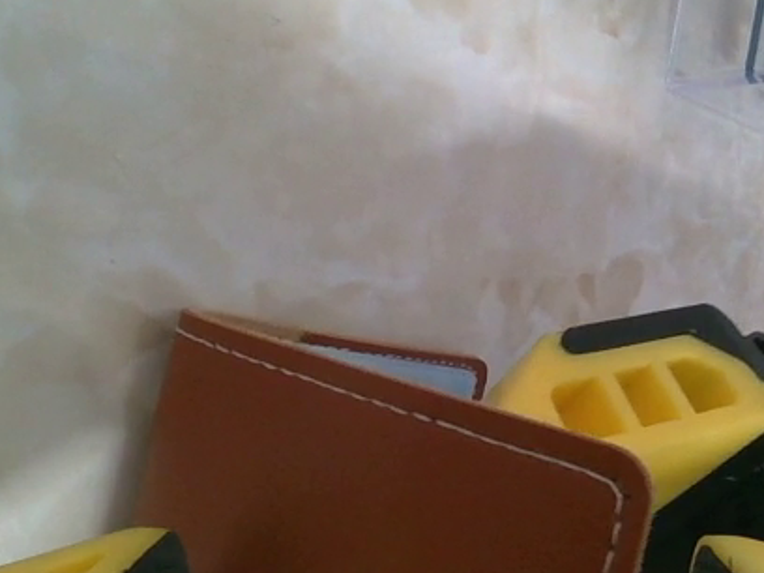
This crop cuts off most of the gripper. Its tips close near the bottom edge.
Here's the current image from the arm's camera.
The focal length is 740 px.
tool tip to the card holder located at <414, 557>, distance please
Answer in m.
0.013 m

